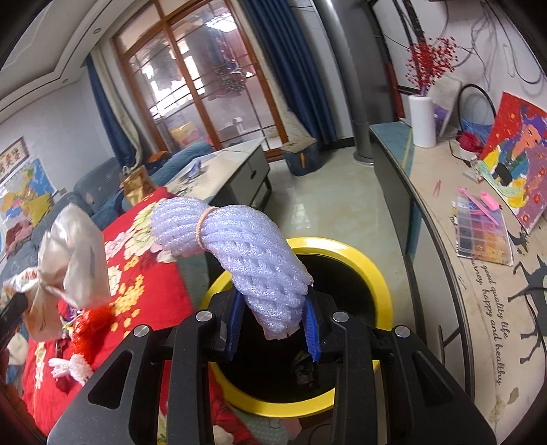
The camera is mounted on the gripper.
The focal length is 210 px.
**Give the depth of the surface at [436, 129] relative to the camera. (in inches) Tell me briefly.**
The camera is separated from the surface at [436, 129] by 22.5 in.

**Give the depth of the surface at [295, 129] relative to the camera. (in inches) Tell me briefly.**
The camera is separated from the surface at [295, 129] by 68.2 in.

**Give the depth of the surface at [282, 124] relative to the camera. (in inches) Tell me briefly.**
The camera is separated from the surface at [282, 124] by 79.8 in.

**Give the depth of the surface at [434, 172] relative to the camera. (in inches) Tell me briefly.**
The camera is separated from the surface at [434, 172] by 18.6 in.

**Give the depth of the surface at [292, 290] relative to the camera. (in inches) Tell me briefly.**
The camera is separated from the surface at [292, 290] by 3.6 in.

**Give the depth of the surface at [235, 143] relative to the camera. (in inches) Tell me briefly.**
The camera is separated from the surface at [235, 143] by 93.0 in.

